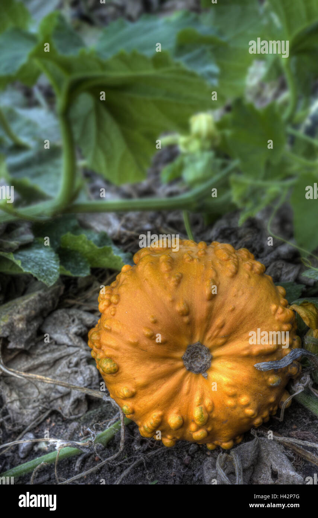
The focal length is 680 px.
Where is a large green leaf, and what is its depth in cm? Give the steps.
Position in the image: (134, 112)
Edge pixels: (86, 159), (183, 67)
Apparent span = √((183 − 86)² + (159 − 67)²) = 134 px
Actual span ≈ 12.0 cm
Distance from the camera = focal length × actual span ÷ apparent span = 680 × 12.0 ÷ 134 = 60.9 cm
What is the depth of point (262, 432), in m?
0.62
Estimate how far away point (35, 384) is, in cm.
68.4
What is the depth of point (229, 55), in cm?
57.4
